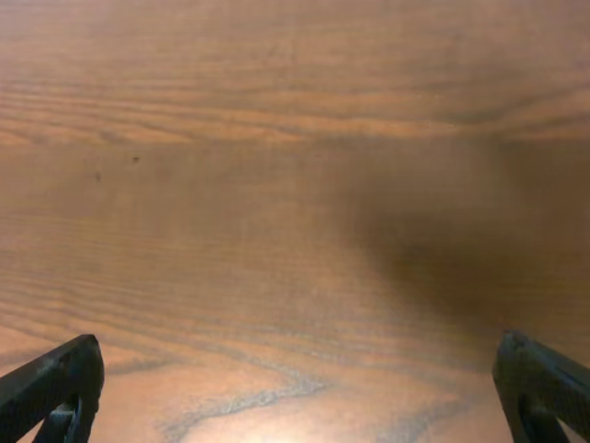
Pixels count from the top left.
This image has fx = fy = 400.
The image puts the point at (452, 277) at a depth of 0.258 meters.
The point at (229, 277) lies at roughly 0.292 meters from the camera.
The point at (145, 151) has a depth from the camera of 0.352 meters.
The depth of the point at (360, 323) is 0.260 meters.
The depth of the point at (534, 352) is 0.082 meters.
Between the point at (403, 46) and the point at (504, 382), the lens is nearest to the point at (504, 382).
